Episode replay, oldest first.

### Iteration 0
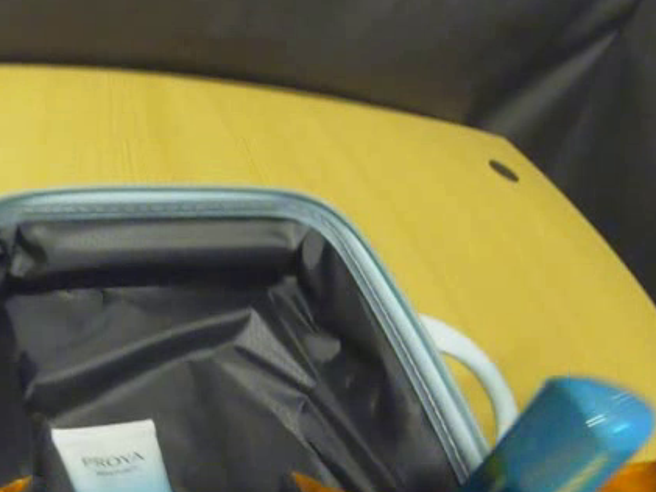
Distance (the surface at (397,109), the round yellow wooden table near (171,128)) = 39.9 centimetres

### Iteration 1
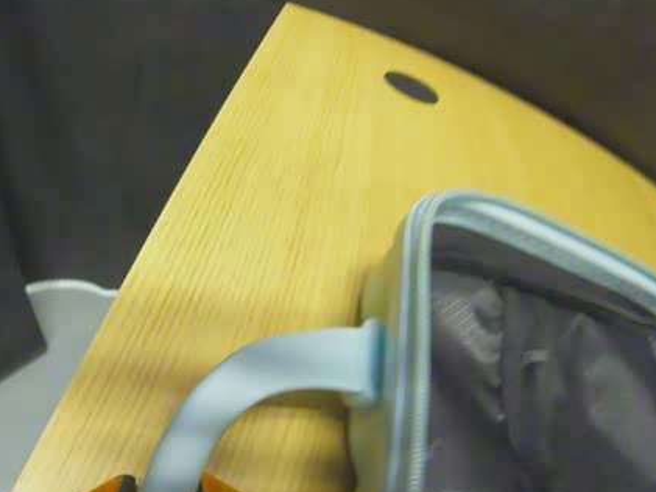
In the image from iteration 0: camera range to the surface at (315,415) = 26.4 centimetres
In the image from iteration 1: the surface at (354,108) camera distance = 38.2 centimetres
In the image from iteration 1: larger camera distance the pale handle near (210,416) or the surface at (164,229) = The surface at (164,229)
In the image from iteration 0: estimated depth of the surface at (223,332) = 28.0 centimetres
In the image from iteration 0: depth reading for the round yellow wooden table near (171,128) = 46.8 centimetres
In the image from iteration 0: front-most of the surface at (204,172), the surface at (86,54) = The surface at (204,172)
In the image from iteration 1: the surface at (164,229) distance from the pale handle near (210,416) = 13.3 centimetres
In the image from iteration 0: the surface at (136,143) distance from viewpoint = 42.5 centimetres
